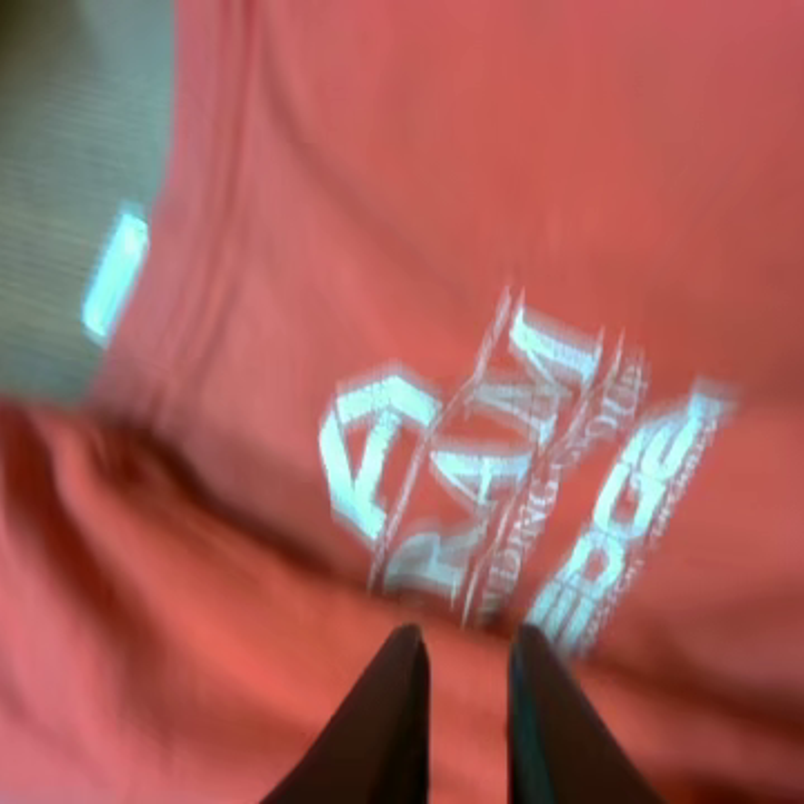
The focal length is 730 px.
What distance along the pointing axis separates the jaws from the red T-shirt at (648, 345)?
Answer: I'd say 10cm.
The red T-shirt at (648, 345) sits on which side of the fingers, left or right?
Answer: Right, as far as I can tell.
